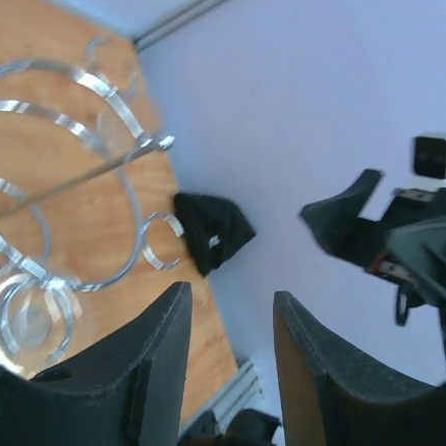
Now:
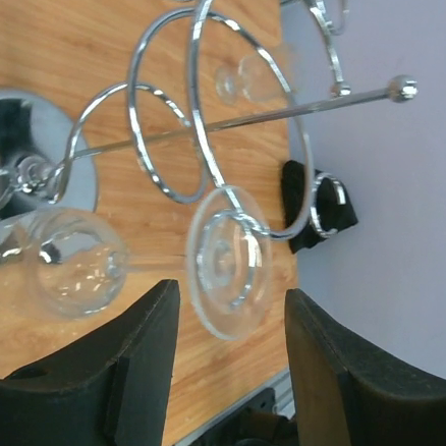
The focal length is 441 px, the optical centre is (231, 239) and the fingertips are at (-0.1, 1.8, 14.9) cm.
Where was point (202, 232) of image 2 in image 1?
[2, 305]
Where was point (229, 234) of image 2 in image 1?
[35, 299]
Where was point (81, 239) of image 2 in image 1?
out of view
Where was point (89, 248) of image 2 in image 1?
out of view
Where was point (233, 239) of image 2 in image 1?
[44, 302]
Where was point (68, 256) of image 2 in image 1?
out of view
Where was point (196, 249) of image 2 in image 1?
out of view
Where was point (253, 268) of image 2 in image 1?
[74, 320]
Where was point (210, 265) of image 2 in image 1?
[20, 330]
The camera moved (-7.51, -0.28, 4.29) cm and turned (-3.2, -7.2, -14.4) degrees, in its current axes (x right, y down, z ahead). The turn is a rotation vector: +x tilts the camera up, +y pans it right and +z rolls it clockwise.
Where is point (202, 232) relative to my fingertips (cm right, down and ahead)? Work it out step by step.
Match in image 1: (2, 305)
Lens distortion: small
Corrected for the turn = (2, 305) rotated by (3.2, 7.2, 14.4) degrees = (63, 229)
Shift in x = 63 - 202 = -139 px
Pixels from centre = 63 - 231 = -168 px
Depth = (focal length · move right - pixels from centre · move ahead) / shift = (441 · (-7.51) - (-168) · 4.29) / (-139) = (-3311.91 - (-720.72)) / (-139) = -2591.19 / (-139) = 18.6 cm
Right of the camera = (x - centre x) · depth / focal length = (202 - 231) · 18.6 / 441 = -1.2 cm
Down from the camera = (y - centre y) · depth / focal length = (232 - 239) · 18.6 / 441 = -0.3 cm
From the fingertips = (right, down, depth) - fingertips = (-1.2, -0.3, 18.6) - (-0.1, 1.8, 14.9) = (-1.1, -2.1, 3.7) cm
Would closing now pinch that exact spot? no
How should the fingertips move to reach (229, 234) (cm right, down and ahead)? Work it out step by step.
Match in image 1: (35, 299)
Lens distortion: small
Corrected for the turn = (35, 299) rotated by (3.2, 7.2, 14.4) degrees = (93, 231)
Shift in x = 93 - 229 = -136 px
Pixels from centre = 93 - 231 = -138 px
Depth = (focal length · move right - pixels from centre · move ahead) / shift = (441 · (-7.51) - (-138) · 4.29) / (-136) = (-3311.91 - (-592.02)) / (-136) = -2719.89 / (-136) = 20.0 cm
Right of the camera = (x - centre x) · depth / focal length = (229 - 231) · 20.0 / 441 = -0.1 cm
Down from the camera = (y - centre y) · depth / focal length = (234 - 239) · 20.0 / 441 = -0.2 cm
From the fingertips = (right, down, depth) - fingertips = (-0.1, -0.2, 20.0) - (-0.1, 1.8, 14.9) = (0.0, -2.0, 5.1) cm
Would closing now pinch that exact spot? no
